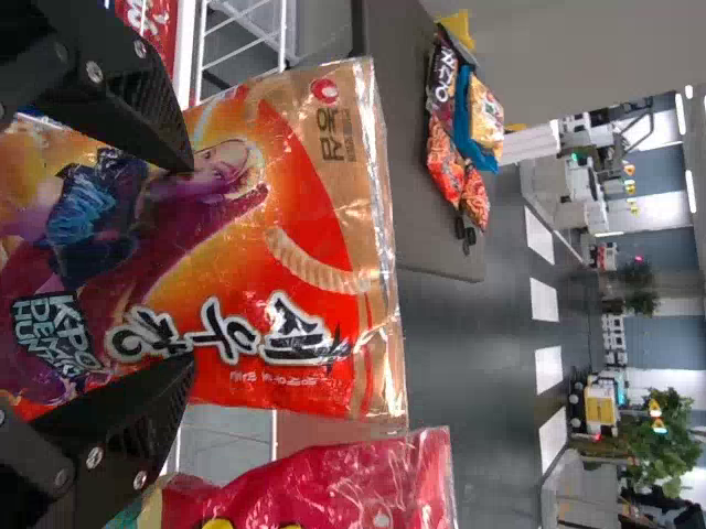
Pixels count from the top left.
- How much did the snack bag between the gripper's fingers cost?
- The photo doesn't show a price for that bag, so I can't tell what it cost.
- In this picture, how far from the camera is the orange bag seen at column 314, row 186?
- roughly 159 millimetres
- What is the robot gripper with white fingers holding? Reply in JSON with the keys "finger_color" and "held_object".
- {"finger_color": "black, not white", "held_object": "a shiny orange and red snack bag with a cartoon character on it"}
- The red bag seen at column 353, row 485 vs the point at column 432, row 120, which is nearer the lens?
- the red bag seen at column 353, row 485
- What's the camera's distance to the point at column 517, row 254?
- roughly 4868 millimetres
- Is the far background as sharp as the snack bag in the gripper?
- No, the far background looks softer and less detailed than the bag.
